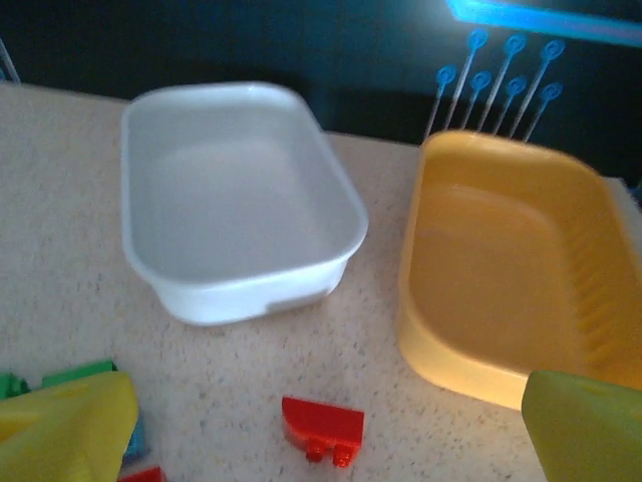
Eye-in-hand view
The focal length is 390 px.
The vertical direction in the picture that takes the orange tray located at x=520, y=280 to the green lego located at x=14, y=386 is down.
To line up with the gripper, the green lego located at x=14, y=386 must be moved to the right in this image.
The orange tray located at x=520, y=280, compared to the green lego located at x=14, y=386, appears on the right side in the image.
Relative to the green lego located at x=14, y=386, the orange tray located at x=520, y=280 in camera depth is farther.
